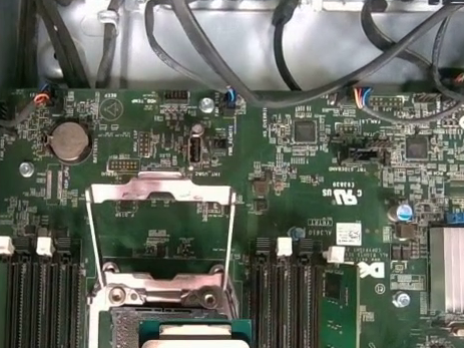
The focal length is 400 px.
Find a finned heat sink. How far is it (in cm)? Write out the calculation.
Position in the image: (461, 266)
Edge pixels: (462, 228), (462, 313)
Span in the image = 313 - 228 = 85 px
Actual span ≈ 4.1 cm
Distance from the camera = focal length * actual span / span in the image = 400 * 4.1 / 85 = 19.3 cm
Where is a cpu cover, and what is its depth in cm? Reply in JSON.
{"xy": [160, 191], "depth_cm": 20.5}
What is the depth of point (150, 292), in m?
0.198
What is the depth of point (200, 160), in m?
0.196
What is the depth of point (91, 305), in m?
0.203
